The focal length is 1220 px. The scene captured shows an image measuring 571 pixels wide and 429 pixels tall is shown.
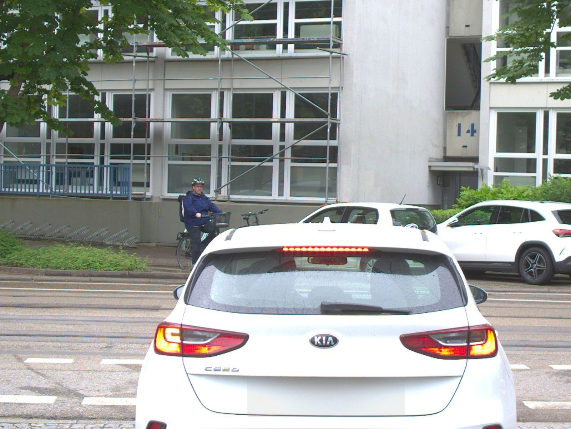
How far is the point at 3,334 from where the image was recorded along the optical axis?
12.9 meters

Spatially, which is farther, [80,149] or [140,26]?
[80,149]

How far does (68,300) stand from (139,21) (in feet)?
42.0

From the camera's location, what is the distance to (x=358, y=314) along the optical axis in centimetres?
525

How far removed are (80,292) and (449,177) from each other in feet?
70.2

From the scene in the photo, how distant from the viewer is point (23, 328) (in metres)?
13.5

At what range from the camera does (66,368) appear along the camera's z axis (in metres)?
11.1

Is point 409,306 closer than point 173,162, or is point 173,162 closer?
point 409,306

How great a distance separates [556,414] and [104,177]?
2725cm

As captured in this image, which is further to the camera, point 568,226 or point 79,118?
point 79,118

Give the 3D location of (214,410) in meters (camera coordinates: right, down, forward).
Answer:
(-0.31, 0.85, 5.34)

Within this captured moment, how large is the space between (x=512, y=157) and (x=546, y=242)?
1555cm

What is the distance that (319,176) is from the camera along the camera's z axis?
3185 cm

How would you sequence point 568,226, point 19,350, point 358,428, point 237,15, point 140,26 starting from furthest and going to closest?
point 237,15
point 140,26
point 568,226
point 19,350
point 358,428

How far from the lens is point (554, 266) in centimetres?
2275

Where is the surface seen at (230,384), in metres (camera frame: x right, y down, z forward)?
(-0.24, 0.73, 5.29)

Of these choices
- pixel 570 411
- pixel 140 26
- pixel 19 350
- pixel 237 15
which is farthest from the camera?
pixel 237 15

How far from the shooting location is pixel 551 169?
36118mm

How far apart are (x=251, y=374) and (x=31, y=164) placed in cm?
2887

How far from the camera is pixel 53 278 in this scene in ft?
69.7

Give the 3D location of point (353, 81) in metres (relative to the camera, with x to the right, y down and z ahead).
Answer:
(1.72, -3.35, 31.04)

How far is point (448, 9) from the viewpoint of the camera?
1465 inches

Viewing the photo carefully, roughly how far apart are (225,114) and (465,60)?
11017mm
